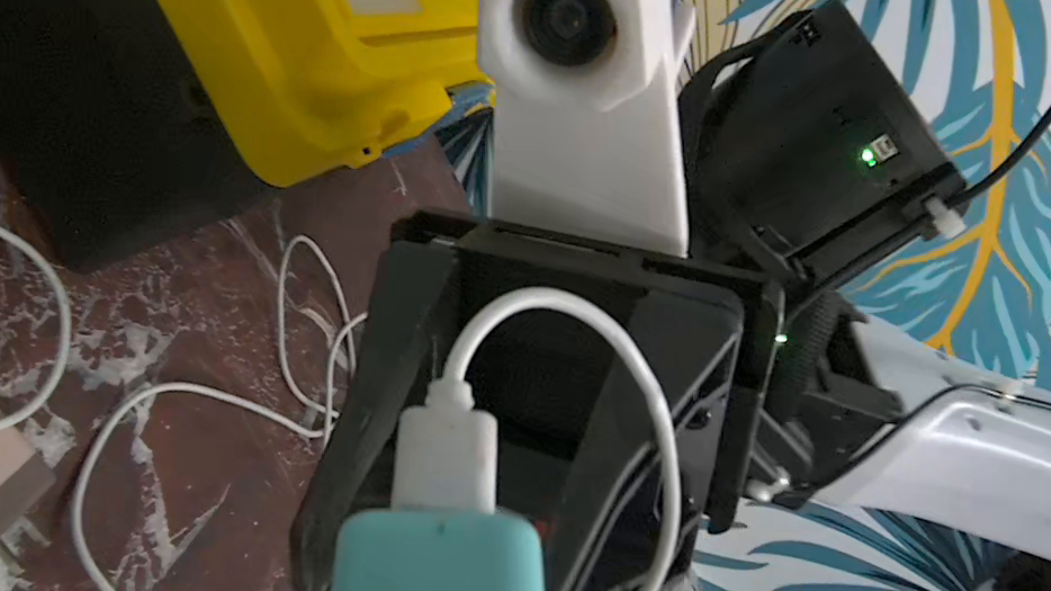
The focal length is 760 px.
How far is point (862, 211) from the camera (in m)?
0.223
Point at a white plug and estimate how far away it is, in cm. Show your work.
Location: (428, 439)
Opposite edges: (396, 442), (496, 446)
Size in pixels = sqrt((496 - 396)^2 + (446 - 442)^2) = 100 px
Actual size: about 1.4 cm
Depth = focal length * actual size / size in pixels = 760 * 1.4 / 100 = 10.6 cm
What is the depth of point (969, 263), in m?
0.665
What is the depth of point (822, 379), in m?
0.271
